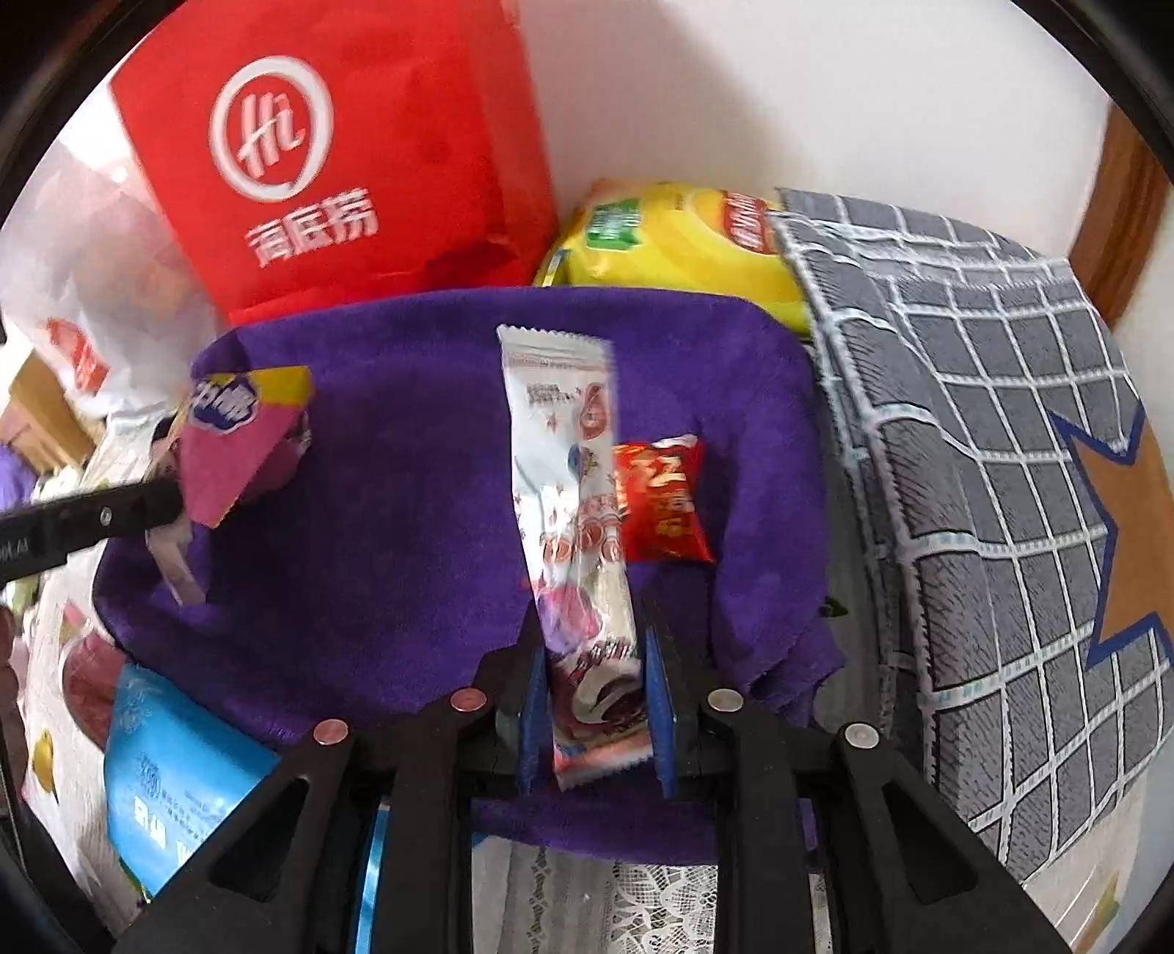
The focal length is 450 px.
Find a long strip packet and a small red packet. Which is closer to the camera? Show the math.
Long strip packet: pixel (560, 385), depth ≈ 9.7 cm
Small red packet: pixel (654, 475), depth ≈ 14.4 cm
Compare the depths: 9.7 < 14.4
Closer: long strip packet
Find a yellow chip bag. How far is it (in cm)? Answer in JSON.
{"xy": [674, 236], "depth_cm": 19.8}
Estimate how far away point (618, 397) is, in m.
0.190
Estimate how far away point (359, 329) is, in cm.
21.3
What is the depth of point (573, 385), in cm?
9.9
